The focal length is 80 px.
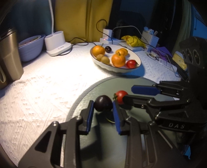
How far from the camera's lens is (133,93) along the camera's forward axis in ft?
0.585

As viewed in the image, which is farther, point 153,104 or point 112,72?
point 112,72

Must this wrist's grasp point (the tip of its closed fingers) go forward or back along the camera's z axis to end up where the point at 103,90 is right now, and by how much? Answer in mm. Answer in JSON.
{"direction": "forward", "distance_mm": 43}

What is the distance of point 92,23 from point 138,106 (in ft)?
1.300

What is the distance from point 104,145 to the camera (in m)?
0.096

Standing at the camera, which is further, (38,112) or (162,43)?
(162,43)

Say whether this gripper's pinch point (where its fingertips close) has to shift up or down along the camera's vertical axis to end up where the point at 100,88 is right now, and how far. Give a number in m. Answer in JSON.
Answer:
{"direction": "up", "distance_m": 0.025}

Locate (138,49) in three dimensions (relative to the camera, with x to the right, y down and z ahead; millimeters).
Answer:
(198, -192, 382)

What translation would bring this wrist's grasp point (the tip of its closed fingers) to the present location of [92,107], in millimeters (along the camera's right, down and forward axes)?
(-14, -1, -25)

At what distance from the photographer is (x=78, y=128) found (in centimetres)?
6.7

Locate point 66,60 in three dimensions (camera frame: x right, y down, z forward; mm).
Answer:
(-122, -76, 237)

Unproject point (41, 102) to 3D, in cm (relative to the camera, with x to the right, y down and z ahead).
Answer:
(-12.8, 3.9, 12.7)

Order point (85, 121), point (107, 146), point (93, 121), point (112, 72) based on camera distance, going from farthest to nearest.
point (112, 72)
point (93, 121)
point (107, 146)
point (85, 121)

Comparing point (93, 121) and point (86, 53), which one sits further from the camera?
point (86, 53)

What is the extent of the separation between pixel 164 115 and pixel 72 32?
0.424m

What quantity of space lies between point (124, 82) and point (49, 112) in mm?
187

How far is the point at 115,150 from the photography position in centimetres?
9.1

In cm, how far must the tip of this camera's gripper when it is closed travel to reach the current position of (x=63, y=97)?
8.2

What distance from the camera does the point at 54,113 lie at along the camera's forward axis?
0.392ft

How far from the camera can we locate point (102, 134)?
110mm

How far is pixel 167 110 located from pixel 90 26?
422mm

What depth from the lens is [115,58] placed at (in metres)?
0.217

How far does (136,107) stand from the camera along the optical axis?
110 mm

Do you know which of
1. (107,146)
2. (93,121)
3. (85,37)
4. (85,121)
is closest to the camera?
(85,121)

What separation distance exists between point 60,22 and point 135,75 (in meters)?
0.379

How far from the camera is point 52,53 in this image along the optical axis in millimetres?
242

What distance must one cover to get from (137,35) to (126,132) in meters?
0.598
